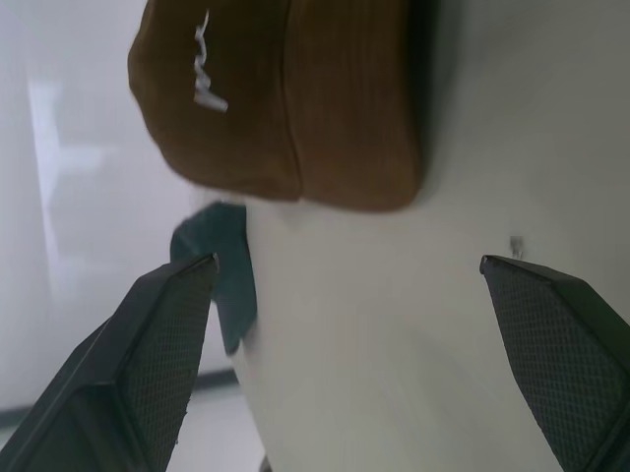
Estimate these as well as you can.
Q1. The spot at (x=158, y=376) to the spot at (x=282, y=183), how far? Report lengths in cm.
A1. 21.1 cm

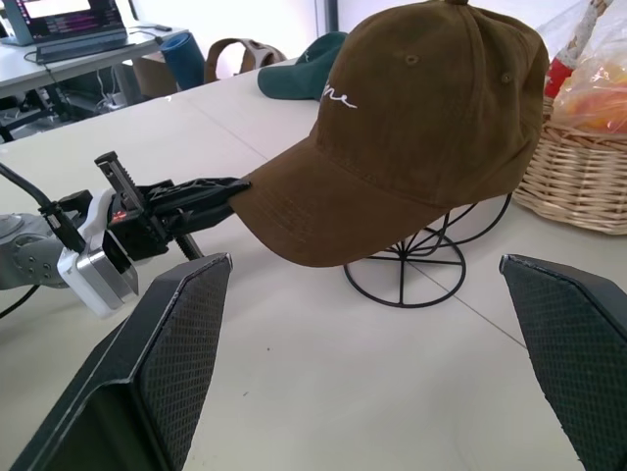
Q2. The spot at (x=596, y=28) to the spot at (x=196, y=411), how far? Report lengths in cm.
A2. 50.1 cm

